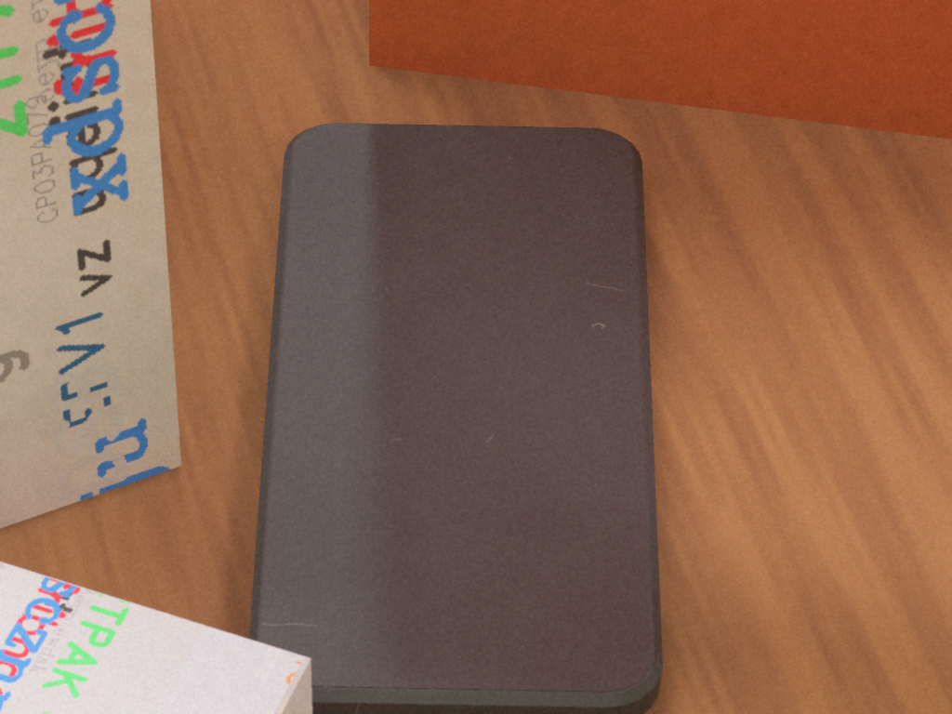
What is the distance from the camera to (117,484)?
585mm

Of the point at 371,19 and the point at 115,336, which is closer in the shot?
the point at 115,336

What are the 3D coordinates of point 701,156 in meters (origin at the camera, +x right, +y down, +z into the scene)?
(0.045, -0.040, 0.651)

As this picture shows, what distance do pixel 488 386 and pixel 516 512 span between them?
31 millimetres

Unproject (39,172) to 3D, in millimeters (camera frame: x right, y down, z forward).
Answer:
(-70, -29, 526)

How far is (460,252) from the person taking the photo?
2.030 ft

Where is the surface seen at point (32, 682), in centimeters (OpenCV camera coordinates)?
(-7.0, 5.1, 52.1)

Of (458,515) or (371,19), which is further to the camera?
(371,19)

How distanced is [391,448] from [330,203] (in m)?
0.07

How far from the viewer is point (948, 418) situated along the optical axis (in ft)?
1.98

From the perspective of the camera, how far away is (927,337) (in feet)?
2.02

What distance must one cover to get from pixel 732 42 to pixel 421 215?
7.3 cm

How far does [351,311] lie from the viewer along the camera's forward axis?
607 millimetres

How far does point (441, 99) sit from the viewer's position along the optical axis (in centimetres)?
66.2

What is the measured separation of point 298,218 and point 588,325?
0.06 metres

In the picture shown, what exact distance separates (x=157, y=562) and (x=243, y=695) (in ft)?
0.20

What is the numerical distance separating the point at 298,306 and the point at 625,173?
72mm

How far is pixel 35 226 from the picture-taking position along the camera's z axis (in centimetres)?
53.4

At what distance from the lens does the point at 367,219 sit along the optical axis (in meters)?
0.62

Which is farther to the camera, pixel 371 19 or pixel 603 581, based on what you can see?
pixel 371 19

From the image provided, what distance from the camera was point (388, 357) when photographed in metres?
0.60
